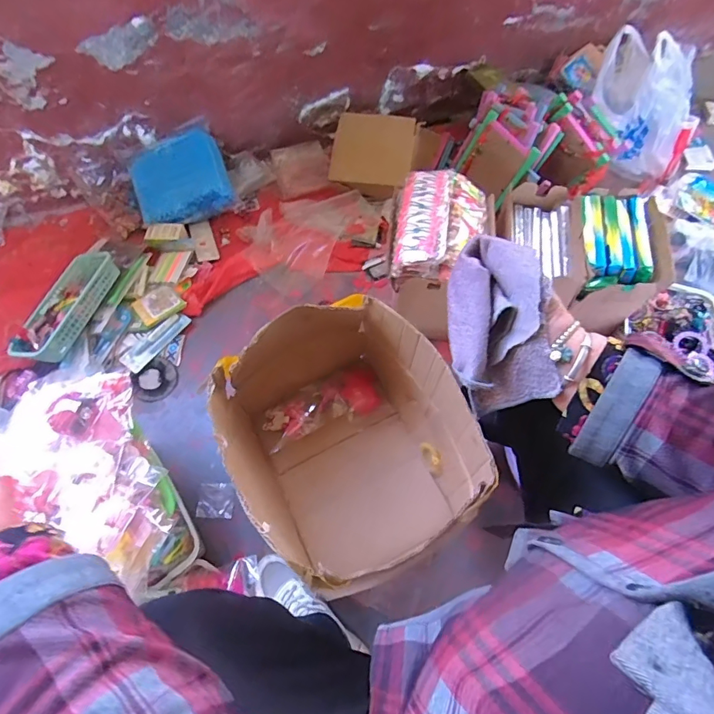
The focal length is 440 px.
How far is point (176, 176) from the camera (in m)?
1.040
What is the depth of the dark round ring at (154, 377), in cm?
92.0
